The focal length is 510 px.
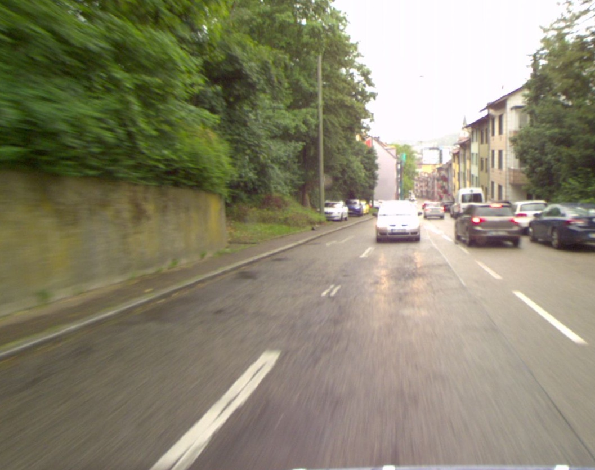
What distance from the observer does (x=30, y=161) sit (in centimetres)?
823

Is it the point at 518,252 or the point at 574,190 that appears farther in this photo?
the point at 574,190

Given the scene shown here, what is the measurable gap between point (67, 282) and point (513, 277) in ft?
27.0

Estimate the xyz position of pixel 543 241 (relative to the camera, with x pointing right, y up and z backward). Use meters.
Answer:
(8.49, -0.22, -16.32)

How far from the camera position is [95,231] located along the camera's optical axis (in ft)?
32.2

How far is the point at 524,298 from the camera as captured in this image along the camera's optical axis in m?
7.92

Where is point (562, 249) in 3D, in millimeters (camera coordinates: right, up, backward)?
(8240, -461, -14648)

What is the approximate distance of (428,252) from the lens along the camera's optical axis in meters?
15.3

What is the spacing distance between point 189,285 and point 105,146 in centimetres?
326

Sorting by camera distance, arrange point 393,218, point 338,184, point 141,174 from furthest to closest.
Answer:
point 338,184
point 393,218
point 141,174

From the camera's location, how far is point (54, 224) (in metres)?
8.83

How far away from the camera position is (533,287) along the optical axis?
29.3 ft

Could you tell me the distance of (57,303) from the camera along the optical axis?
8.86 meters

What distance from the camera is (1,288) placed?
25.7 feet

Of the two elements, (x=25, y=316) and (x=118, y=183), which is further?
(x=118, y=183)

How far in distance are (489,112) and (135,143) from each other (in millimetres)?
39959

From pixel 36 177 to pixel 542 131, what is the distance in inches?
980

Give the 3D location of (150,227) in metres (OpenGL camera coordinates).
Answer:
(-2.92, 0.19, -11.55)

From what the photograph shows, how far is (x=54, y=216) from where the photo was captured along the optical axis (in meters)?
8.83

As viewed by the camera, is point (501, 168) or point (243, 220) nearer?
point (243, 220)

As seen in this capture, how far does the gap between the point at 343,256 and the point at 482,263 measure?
4260mm

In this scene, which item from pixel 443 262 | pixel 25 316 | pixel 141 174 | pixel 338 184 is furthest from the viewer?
pixel 338 184

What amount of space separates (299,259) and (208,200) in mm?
3076
